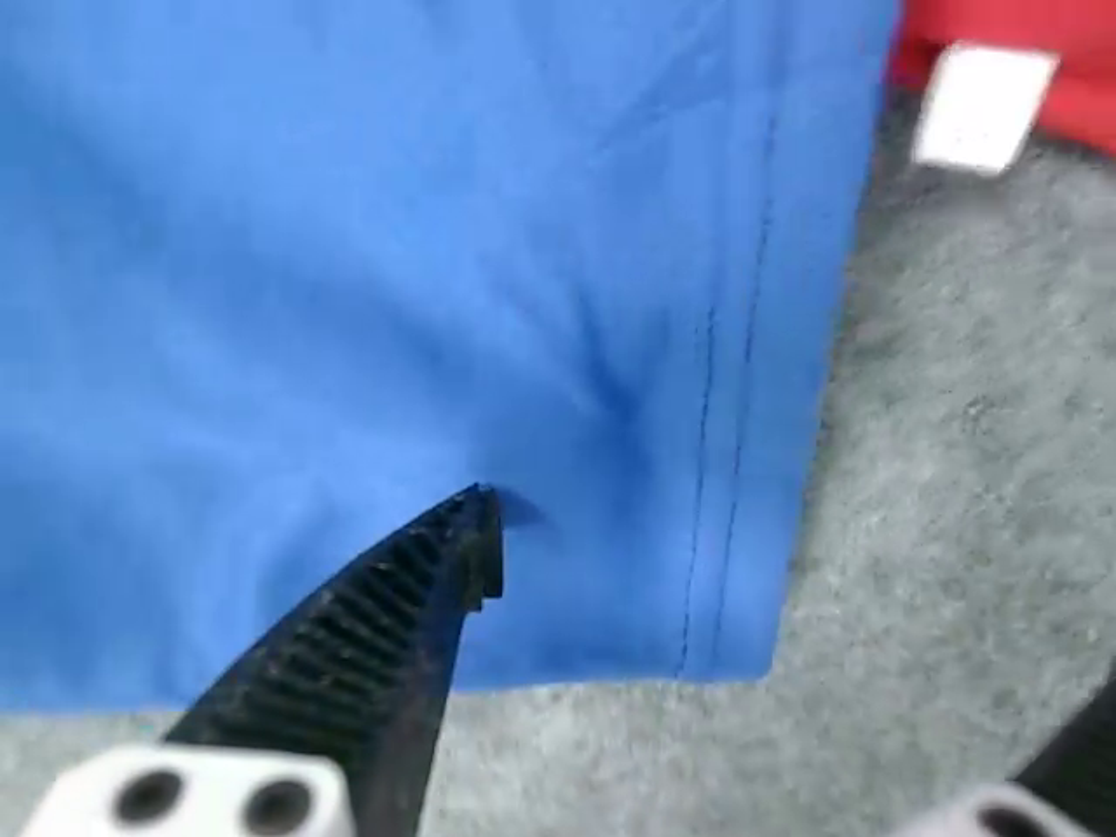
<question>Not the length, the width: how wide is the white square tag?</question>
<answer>1.6 centimeters wide.</answer>
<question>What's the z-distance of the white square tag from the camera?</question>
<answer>Approximately 11.1 centimeters.</answer>
